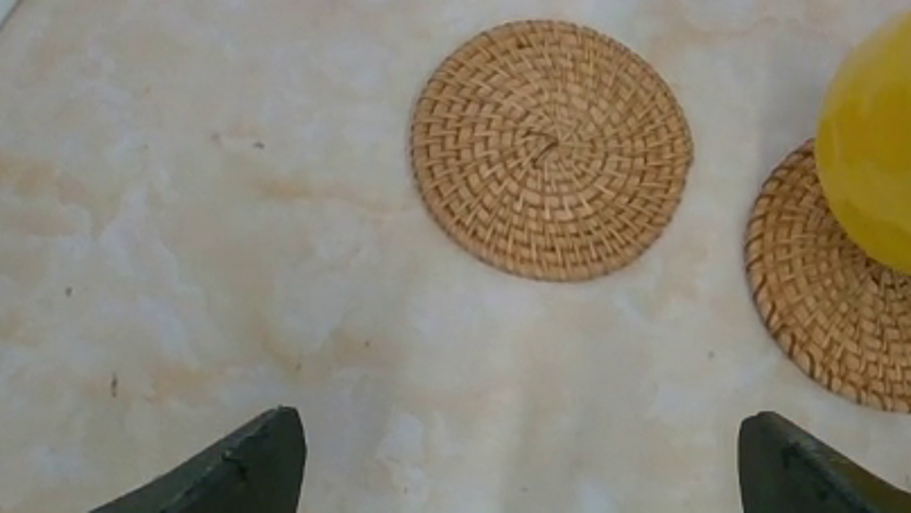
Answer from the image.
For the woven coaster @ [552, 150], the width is 9.6 centimetres.
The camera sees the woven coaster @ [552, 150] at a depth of 30.8 centimetres.
